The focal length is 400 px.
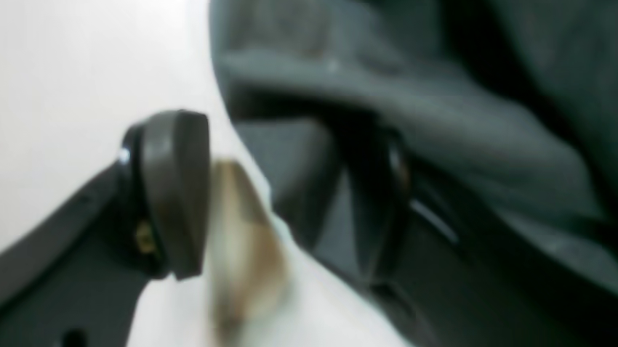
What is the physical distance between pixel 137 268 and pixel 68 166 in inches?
2.97

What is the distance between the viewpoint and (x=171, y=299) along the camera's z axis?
138mm

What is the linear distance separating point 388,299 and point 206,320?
63 mm

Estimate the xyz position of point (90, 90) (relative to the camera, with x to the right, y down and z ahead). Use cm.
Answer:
(-7.8, -3.0, 13.6)

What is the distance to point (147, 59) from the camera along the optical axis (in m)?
0.14

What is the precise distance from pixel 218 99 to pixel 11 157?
0.08 meters

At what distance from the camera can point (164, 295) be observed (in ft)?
0.45

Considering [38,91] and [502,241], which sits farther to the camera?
[38,91]

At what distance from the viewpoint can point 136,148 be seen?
8.1 cm

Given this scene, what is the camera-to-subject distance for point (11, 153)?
5.45 inches

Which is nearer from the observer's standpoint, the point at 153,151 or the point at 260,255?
the point at 153,151

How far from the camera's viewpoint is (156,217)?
8.3cm

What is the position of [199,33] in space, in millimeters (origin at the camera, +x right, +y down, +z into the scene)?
(-38, -49, 135)

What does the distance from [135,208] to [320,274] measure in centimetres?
7.2

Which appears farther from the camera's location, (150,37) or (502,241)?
(150,37)

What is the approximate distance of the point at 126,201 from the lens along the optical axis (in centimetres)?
8.0

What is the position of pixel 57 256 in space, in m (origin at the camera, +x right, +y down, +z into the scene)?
(-0.040, 0.013, 0.061)

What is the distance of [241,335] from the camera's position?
137 millimetres

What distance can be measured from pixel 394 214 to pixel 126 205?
0.181ft

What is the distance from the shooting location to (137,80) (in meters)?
0.14
